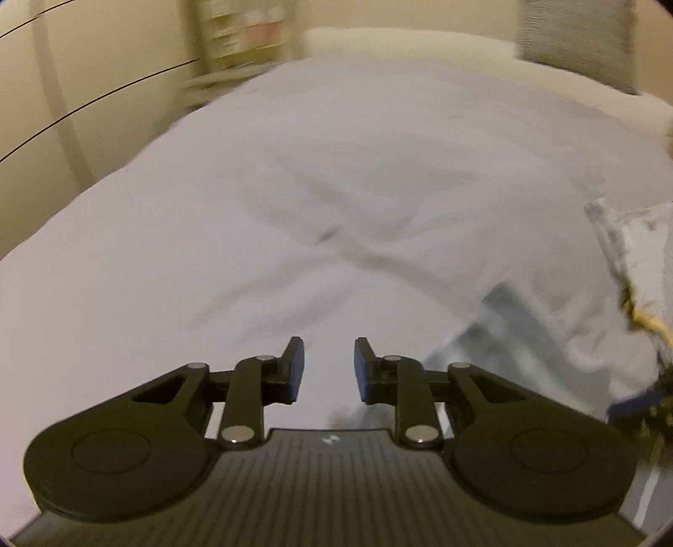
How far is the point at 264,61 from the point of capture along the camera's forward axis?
115.2cm

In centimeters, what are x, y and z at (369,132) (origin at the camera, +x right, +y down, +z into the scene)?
(4.7, -21.2, 41.8)

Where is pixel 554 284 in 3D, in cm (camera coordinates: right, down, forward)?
(23.0, 0.4, 27.5)

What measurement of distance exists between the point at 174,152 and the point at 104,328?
434 millimetres

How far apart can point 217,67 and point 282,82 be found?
99.9 cm

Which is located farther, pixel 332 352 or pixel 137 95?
pixel 137 95

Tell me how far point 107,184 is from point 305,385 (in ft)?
2.37

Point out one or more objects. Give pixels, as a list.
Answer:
- grey pillow (576, 37)

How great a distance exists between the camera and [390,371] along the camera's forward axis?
10.3 centimetres

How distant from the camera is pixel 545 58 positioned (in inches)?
22.70

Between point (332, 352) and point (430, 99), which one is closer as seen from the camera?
point (332, 352)

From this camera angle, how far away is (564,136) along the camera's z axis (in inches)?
16.03

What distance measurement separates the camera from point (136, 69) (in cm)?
101.9

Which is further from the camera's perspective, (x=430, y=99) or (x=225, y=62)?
(x=225, y=62)

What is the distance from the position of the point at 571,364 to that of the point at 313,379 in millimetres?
240

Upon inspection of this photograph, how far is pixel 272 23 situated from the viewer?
99.7 centimetres

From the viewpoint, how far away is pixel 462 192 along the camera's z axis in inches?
13.48

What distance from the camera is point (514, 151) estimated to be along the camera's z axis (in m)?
0.37
